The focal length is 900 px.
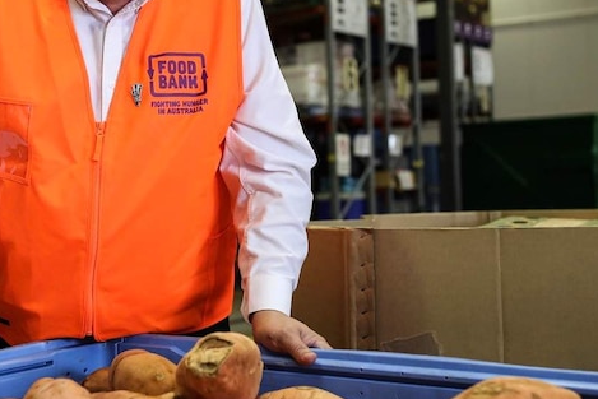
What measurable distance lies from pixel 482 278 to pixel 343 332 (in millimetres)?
355

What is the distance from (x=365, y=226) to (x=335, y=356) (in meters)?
0.89

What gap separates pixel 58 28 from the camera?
1.76 metres

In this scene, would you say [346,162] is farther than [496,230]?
Yes

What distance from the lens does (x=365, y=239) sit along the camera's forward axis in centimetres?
225

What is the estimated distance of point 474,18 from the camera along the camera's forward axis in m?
9.27

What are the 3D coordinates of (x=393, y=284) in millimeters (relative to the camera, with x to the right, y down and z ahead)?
(228, 208, 2254)

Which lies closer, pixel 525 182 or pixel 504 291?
pixel 504 291

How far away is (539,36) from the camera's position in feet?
54.3

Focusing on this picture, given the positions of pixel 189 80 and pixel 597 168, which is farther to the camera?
pixel 597 168

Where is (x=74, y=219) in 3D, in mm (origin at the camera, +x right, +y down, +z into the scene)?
(-428, 40, 1695)

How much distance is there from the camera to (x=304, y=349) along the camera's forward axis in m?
1.49

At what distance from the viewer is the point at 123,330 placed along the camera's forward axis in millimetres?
1755

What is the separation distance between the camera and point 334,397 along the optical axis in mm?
1345

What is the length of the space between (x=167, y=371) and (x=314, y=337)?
11.5 inches

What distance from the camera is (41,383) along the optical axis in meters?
1.36

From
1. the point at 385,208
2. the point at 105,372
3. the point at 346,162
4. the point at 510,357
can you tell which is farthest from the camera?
the point at 385,208

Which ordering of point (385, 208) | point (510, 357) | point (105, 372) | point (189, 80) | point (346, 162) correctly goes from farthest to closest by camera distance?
point (385, 208) > point (346, 162) > point (510, 357) > point (189, 80) > point (105, 372)

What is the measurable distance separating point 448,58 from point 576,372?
509 centimetres

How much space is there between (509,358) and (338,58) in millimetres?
5049

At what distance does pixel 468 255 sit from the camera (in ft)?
7.05

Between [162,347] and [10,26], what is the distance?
70 cm

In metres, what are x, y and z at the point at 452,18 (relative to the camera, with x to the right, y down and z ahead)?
(1.05, -1.25, 6.29)
